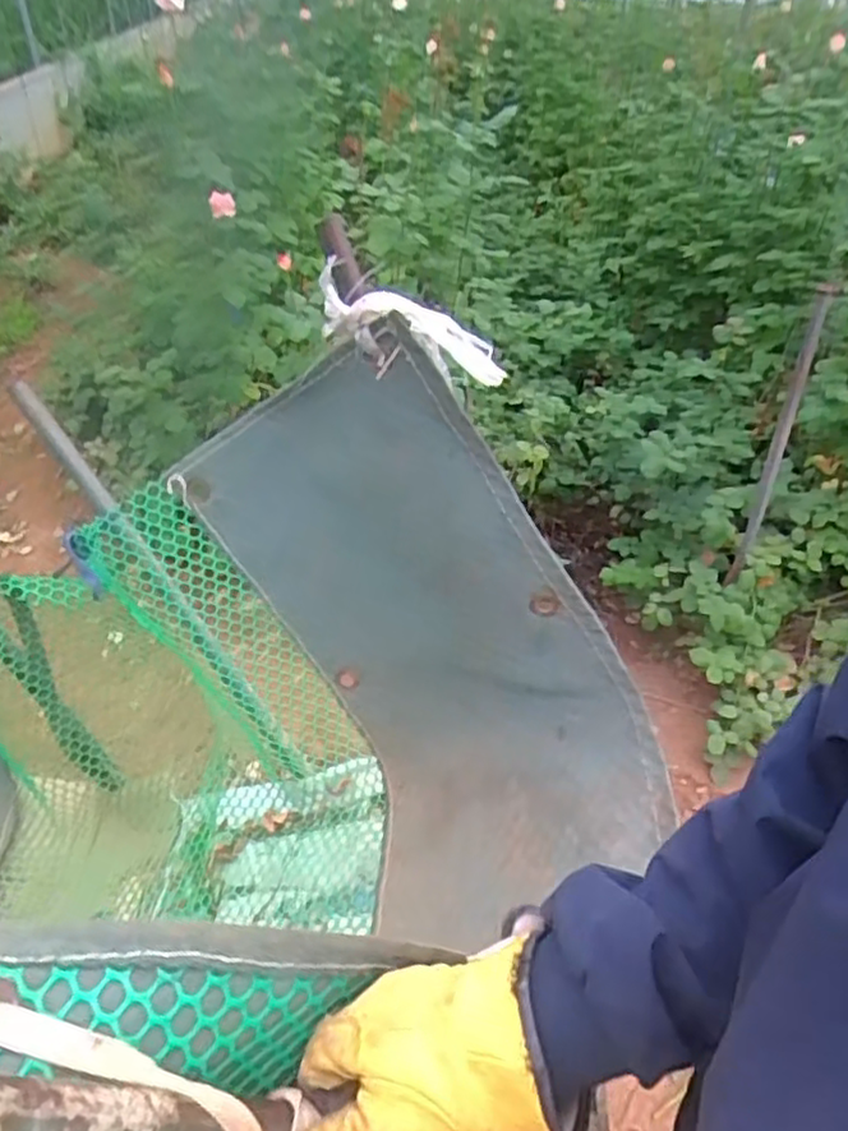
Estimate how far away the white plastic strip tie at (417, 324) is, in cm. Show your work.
Endpoints: (318, 279), (507, 378)
Actual span ≈ 18.4 cm
Apparent span = √((507 - 318)² + (378 - 279)²) = 213 px
Focal length ≈ 750 px
Distance = focal length × actual span / apparent span = 750 × 18.4 / 213 = 64.8 cm
